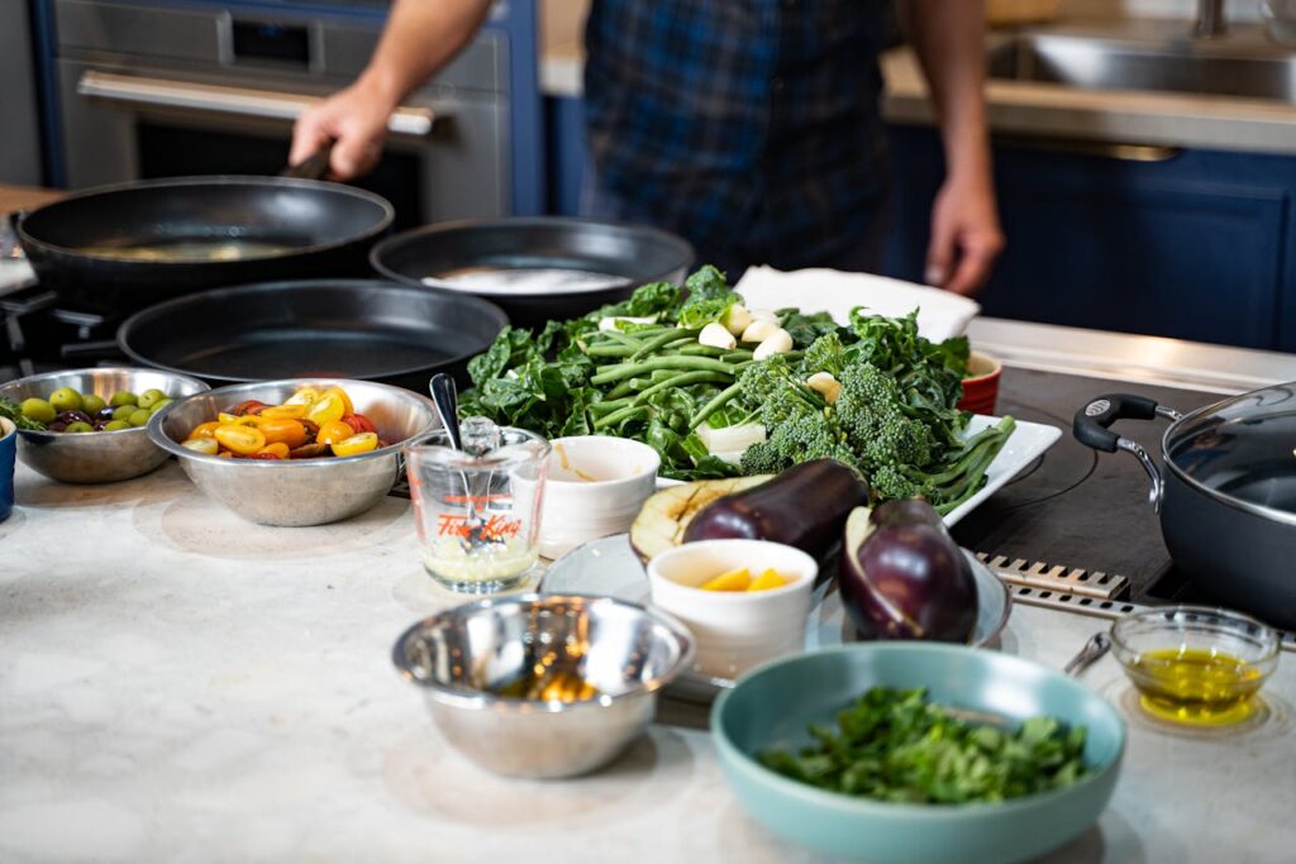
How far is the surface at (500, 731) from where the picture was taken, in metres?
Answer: ~1.47 metres
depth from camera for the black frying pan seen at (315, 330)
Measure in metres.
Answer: ~2.13 metres
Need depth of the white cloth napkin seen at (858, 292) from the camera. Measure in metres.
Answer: ~2.10 metres
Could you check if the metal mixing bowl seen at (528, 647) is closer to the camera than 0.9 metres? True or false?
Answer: false
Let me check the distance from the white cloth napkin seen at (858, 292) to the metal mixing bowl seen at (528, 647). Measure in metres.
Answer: ~0.66 metres
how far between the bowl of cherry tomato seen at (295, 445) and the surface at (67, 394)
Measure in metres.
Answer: ~0.21 metres
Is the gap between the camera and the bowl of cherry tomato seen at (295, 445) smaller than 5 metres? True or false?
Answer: true
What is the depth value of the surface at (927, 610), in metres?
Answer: ~1.56 metres
